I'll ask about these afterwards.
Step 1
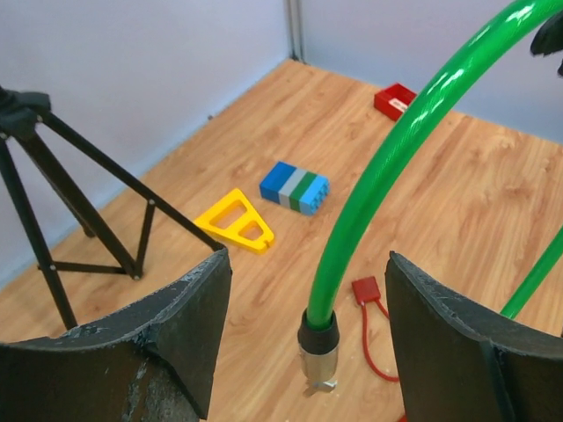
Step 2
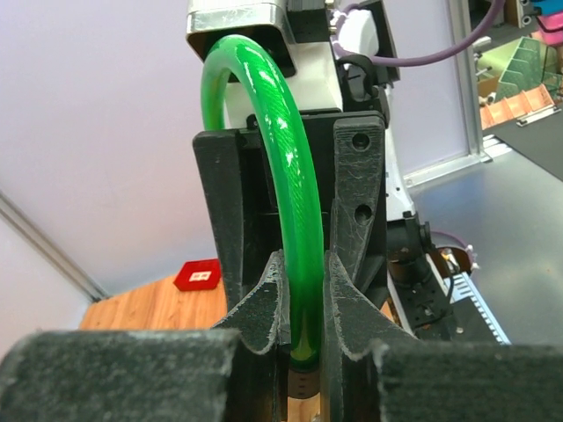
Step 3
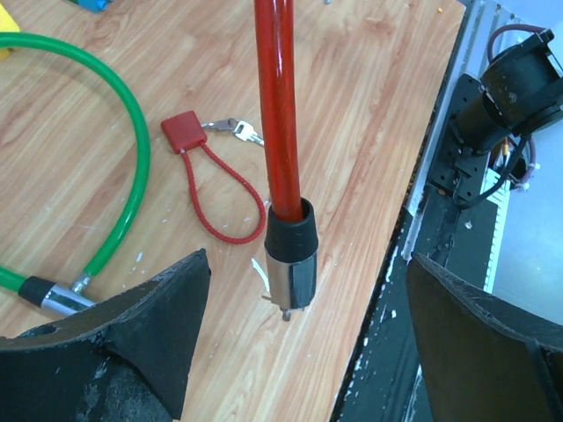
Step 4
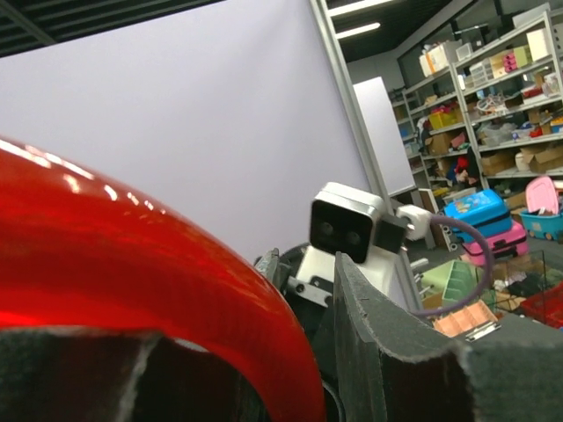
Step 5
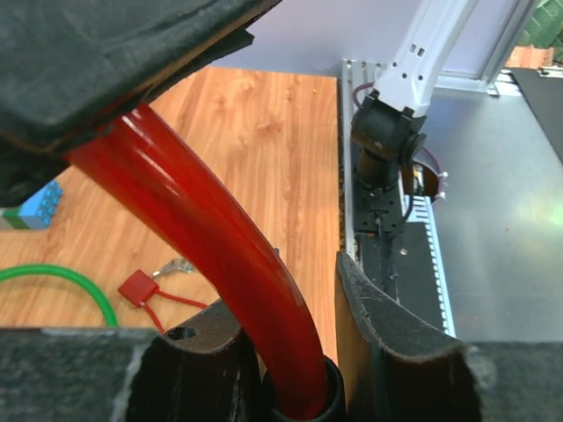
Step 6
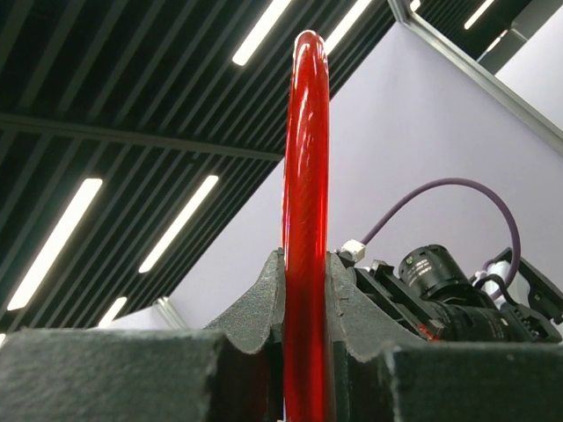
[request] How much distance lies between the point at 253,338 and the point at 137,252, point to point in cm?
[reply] 343.1
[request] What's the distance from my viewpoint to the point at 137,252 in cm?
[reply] 327.5
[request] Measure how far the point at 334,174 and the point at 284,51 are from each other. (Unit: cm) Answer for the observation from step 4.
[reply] 27.4
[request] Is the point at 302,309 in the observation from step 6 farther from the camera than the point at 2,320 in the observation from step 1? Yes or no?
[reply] no
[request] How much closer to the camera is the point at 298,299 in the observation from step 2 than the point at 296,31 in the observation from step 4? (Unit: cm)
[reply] 68.9
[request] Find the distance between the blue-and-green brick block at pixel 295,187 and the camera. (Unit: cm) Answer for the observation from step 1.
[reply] 61.9
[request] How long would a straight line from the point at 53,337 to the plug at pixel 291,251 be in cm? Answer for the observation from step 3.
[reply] 10.3
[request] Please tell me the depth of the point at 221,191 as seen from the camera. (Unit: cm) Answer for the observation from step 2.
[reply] 18.0
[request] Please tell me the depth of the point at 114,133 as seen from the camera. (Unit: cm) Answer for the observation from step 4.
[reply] 75.5
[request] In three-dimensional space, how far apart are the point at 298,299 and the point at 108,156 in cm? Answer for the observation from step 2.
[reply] 83.1
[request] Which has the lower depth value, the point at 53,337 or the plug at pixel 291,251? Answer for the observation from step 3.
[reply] point at 53,337
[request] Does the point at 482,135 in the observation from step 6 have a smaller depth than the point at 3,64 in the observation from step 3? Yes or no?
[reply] no
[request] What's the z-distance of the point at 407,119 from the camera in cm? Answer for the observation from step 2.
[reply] 79.8
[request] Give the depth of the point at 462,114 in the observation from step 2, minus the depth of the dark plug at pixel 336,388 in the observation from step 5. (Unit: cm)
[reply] 70.8
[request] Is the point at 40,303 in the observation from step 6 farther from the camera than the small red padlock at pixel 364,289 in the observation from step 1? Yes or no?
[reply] yes
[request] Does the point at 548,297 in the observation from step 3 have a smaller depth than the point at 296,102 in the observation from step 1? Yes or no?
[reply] yes
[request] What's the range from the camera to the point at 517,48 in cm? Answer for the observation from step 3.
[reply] 36.4
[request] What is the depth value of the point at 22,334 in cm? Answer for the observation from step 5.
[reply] 3.7
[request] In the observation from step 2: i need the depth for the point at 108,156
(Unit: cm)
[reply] 83.1
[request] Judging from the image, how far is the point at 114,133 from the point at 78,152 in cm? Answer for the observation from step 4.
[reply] 7.5
